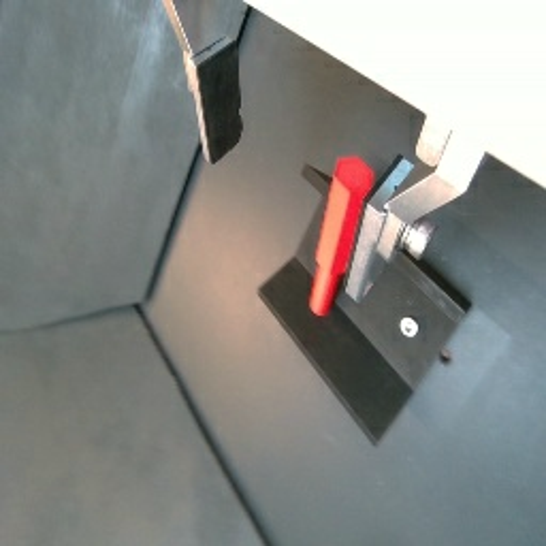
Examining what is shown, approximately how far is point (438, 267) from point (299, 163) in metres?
0.127

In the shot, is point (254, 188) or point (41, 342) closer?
point (254, 188)

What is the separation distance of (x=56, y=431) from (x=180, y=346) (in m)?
0.146

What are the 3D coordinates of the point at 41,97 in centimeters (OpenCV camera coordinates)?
(-22.5, -13.2, 32.8)

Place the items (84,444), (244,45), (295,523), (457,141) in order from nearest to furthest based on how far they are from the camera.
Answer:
(457,141) < (295,523) < (244,45) < (84,444)

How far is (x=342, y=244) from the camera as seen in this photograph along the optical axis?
7.75 inches

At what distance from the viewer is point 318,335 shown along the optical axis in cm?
24.5

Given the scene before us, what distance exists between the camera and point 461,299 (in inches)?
7.70

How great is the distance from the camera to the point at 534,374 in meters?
0.194

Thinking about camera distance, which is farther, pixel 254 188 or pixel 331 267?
pixel 254 188

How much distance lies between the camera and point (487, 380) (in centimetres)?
20.8

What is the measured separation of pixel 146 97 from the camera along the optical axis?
33.0 centimetres

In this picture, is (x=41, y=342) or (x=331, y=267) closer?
(x=331, y=267)

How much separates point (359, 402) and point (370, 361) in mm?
26

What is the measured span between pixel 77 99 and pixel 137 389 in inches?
9.30

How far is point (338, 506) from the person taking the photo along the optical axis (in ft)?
0.875

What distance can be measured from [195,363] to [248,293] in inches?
3.75

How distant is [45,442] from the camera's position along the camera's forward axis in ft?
1.149

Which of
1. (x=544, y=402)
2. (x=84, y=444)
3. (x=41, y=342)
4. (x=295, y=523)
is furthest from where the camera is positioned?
(x=41, y=342)

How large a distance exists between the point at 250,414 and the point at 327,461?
8.1 cm

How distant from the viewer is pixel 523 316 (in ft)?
0.646

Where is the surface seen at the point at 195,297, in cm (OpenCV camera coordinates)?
(-7.8, 2.0, 36.2)

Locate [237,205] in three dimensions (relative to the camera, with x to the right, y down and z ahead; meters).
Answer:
(-0.029, -0.049, 0.326)
